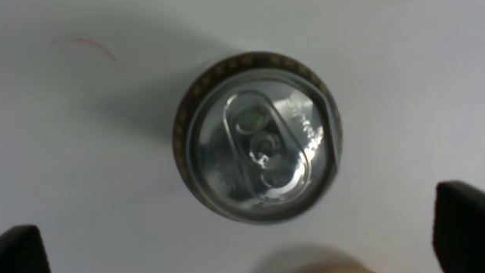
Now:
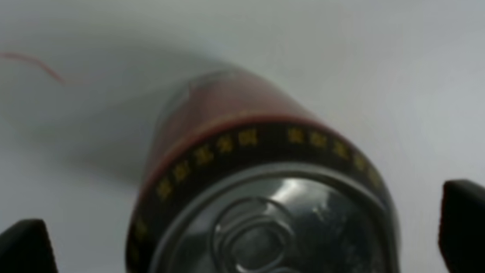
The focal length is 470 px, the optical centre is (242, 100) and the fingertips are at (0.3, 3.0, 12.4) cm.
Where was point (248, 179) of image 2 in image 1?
[247, 80]
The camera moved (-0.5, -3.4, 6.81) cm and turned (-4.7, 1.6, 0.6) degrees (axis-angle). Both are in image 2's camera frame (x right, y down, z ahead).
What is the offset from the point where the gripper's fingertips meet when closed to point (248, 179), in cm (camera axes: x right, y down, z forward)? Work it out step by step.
Same point in image 1: (247, 80)
Lens distortion: small
With the camera's turn undone = (247, 80) rotated by (4.7, -1.6, -0.6) degrees = (233, 41)
Shift in y = 41 - 179 = -138 px
Pixels from centre = 41 - 100 = -59 px
Depth = (focal length * move down - pixels from centre * move ahead) / shift = (470 * (-3.4) - (-59) * 6.81) / (-138) = (-1598 - (-401.79)) / (-138) = -1196.21 / (-138) = 8.7 cm
Right of the camera = (x - centre x) * depth / focal length = (248 - 242) * 8.7 / 470 = 0.1 cm
Down from the camera = (y - centre y) * depth / focal length = (179 - 100) * 8.7 / 470 = 1.5 cm
Offset = (right, down, depth) - fingertips = (0.1, 1.5, 8.7) - (0.3, 3.0, 12.4) = (-0.2, -1.5, -3.7) cm
If I closed now, would that point be between the fingertips? no
